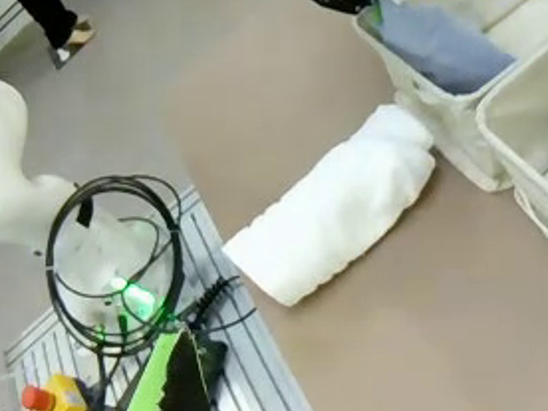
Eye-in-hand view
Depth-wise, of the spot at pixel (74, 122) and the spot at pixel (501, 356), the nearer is the spot at pixel (501, 356).
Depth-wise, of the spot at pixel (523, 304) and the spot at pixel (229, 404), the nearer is the spot at pixel (523, 304).
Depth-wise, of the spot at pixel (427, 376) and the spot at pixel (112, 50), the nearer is the spot at pixel (427, 376).
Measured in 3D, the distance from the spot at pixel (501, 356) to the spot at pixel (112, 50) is 3193 mm.
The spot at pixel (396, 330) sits 676 mm from the camera.
